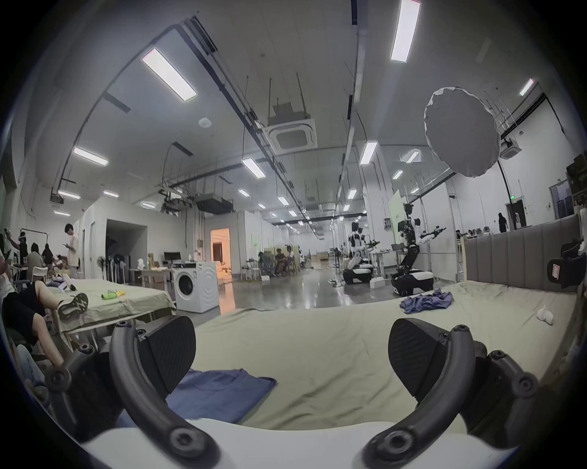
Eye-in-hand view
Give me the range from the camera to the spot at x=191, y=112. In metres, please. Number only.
3.78
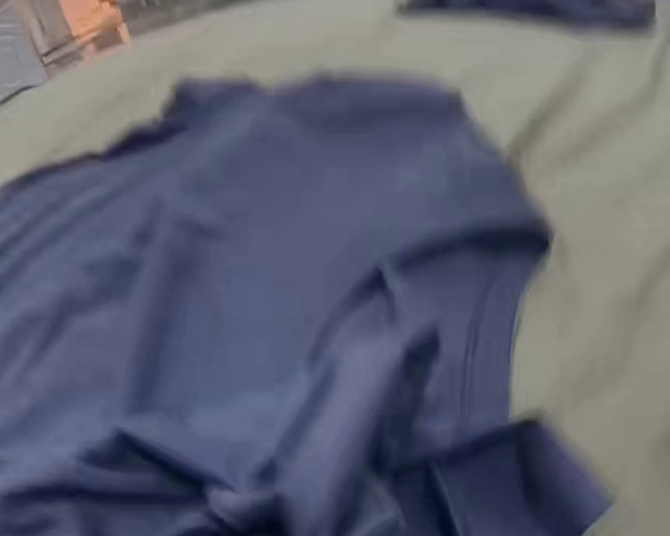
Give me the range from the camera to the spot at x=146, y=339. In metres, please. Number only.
0.18
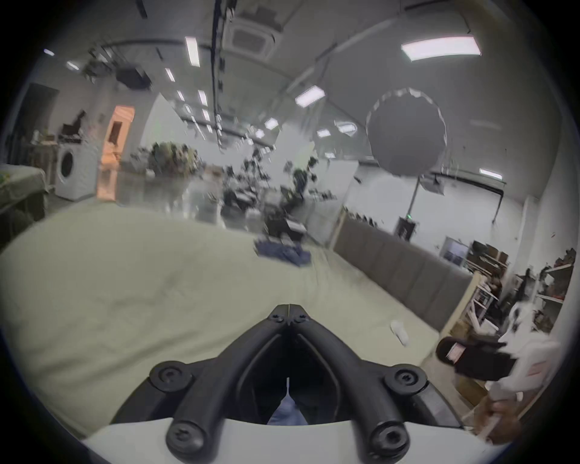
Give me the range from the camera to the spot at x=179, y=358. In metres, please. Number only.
0.24
